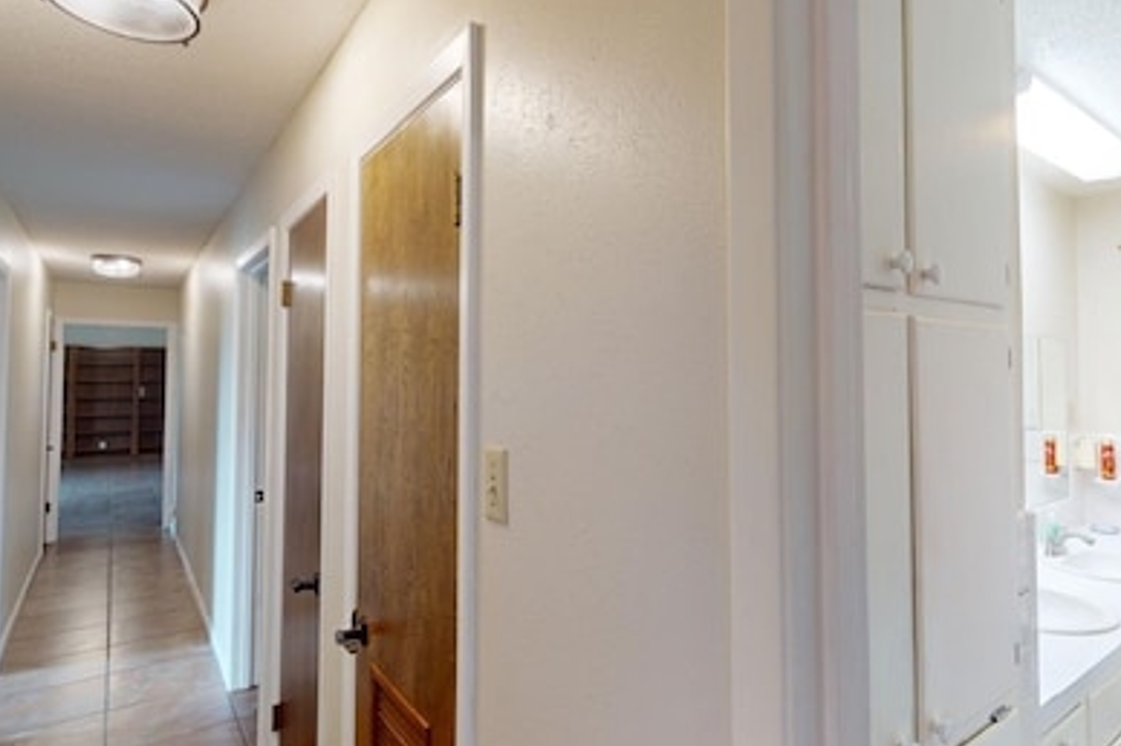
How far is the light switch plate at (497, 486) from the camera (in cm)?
108.1
